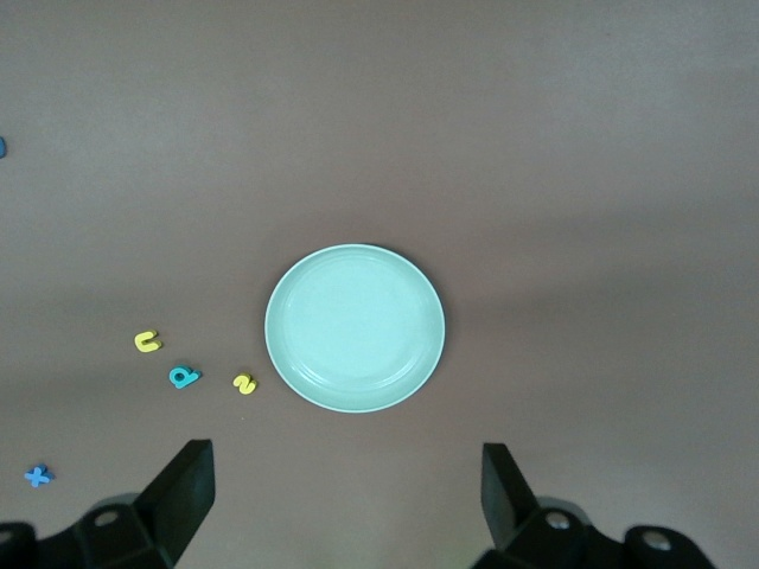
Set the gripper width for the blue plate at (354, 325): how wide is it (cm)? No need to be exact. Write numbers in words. Twenty centimetres.
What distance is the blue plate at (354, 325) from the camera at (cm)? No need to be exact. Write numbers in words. Fifty-three centimetres.
